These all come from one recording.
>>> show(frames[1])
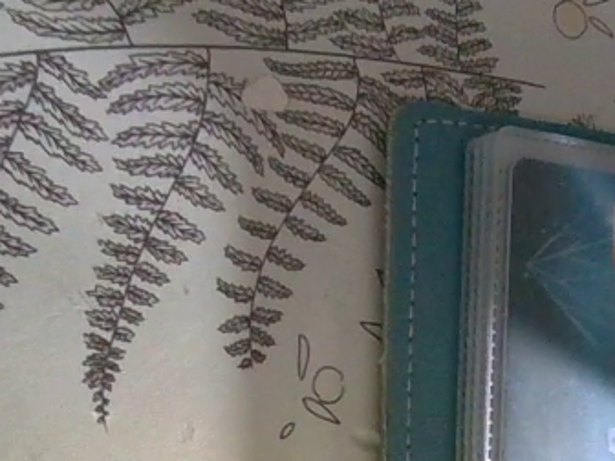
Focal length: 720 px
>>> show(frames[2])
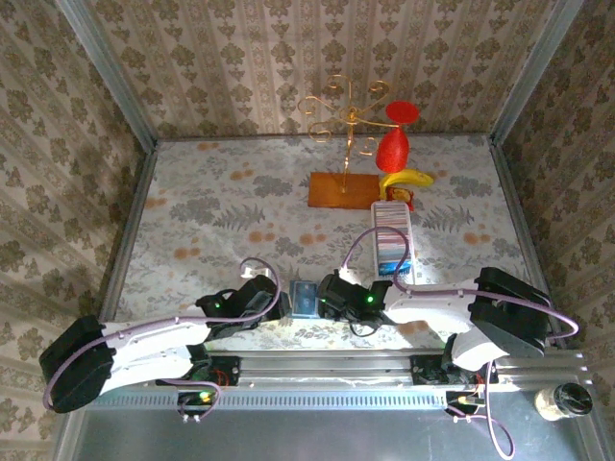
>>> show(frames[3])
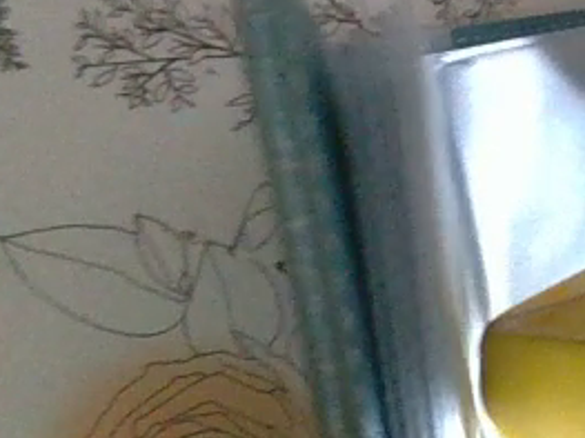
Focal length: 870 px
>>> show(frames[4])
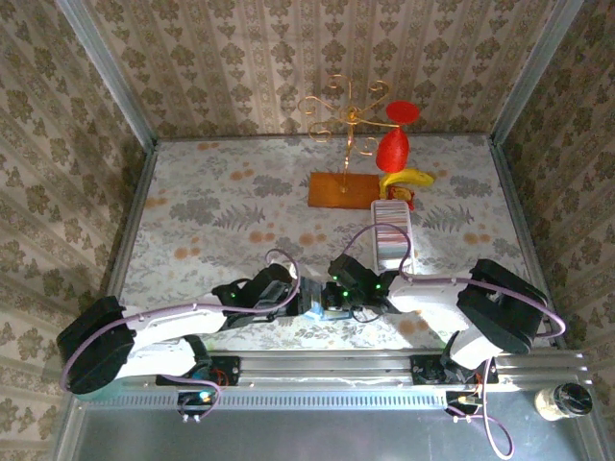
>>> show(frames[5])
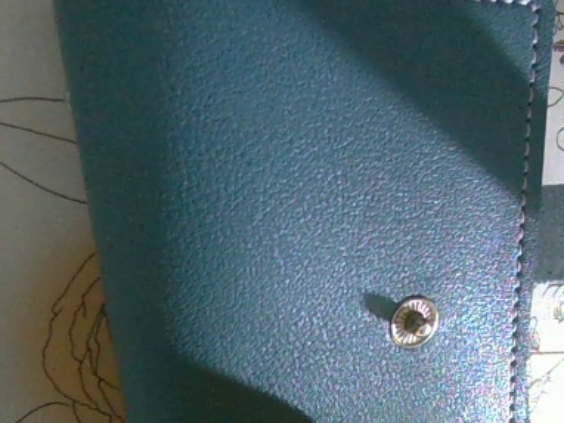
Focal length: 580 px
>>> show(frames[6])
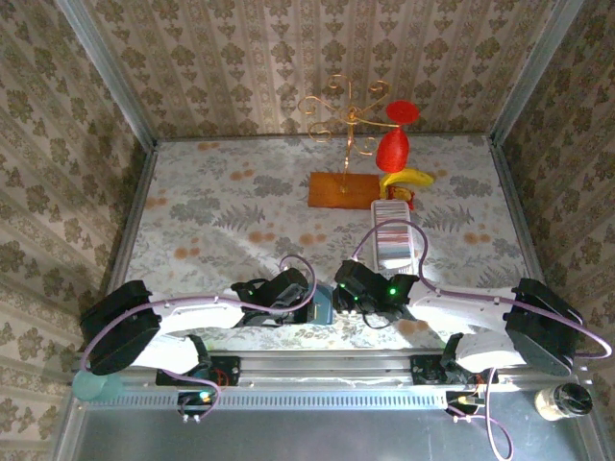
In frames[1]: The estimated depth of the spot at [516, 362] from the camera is 11.4 centimetres.
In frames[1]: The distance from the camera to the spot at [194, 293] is 10.7 centimetres.
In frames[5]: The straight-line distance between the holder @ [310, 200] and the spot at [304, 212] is 0.2 centimetres.
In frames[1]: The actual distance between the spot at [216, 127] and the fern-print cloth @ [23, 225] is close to 3.2 centimetres.
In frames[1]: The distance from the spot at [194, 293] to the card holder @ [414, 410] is 4.0 centimetres.
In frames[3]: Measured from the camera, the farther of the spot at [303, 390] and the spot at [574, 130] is the spot at [574, 130].
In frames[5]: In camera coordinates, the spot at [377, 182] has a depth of 8.4 centimetres.
